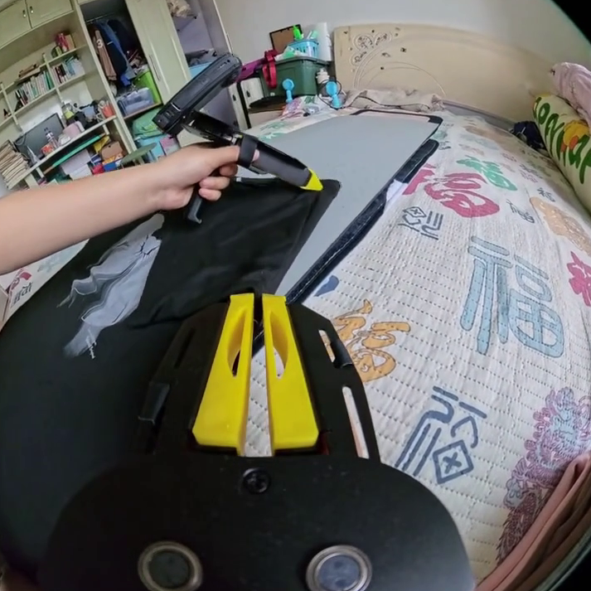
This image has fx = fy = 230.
Point x=423, y=238 is at a depth of 30cm.
Between point x=443, y=331 and point x=443, y=438, the one that comes first in depth is point x=443, y=438.
The estimated depth of point x=76, y=428 from the camera is 15cm.
From the camera's viewpoint, the farther of point x=328, y=199 and point x=132, y=300 is point x=328, y=199.
Point x=79, y=473 appears at a camera distance of 12cm.
